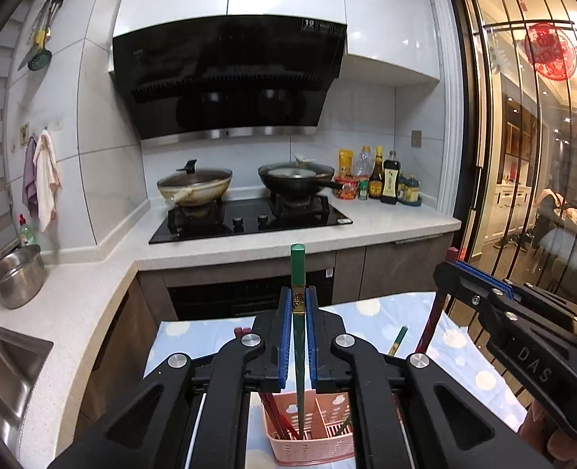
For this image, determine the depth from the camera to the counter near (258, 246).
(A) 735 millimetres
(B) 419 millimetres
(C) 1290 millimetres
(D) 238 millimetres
A
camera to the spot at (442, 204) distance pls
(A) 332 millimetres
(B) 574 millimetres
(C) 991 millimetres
C
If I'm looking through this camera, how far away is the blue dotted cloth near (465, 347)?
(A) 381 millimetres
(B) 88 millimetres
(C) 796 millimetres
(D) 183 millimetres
A
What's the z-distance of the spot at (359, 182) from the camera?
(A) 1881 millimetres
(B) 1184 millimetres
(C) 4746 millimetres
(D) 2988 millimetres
B
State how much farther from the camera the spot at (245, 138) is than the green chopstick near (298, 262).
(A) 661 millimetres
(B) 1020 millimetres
B
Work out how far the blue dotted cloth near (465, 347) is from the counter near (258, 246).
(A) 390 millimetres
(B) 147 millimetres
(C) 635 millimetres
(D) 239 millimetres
C
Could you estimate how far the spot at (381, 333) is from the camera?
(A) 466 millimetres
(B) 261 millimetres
A
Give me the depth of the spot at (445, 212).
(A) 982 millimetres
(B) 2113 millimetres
A
